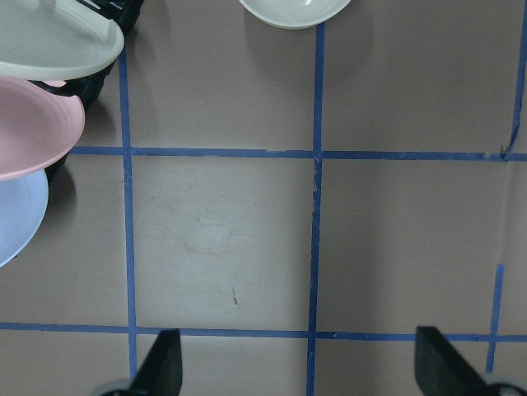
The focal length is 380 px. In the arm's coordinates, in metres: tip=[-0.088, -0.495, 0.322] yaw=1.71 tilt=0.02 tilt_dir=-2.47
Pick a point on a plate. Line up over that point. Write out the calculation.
Plate: at (52, 39)
Spot straight below the gripper: (279, 218)
Error right in the picture ≈ -0.238 m
Error up in the picture ≈ 0.205 m
Picture right, in the arm's axes = (cos(yaw), sin(yaw)) = (cos(1.71), sin(1.71)) = (-0.139, 0.990)
Picture up, in the arm's axes = (-sin(yaw), cos(yaw)) = (-0.990, -0.139)
Move = error right × picture right + error up × picture up = -0.238 × (-0.139, 0.990) + 0.205 × (-0.990, -0.139) = (-0.170, -0.264) m
Goal = tip + move = (-0.088, -0.495) + (-0.170, -0.264) = (-0.258, -0.759) m
Distance to move = √((-0.170)² + (-0.264)²) = 0.314 m
Lined up to begin with (within 0.02 m)? 0.314 ≥ 0.02, so no
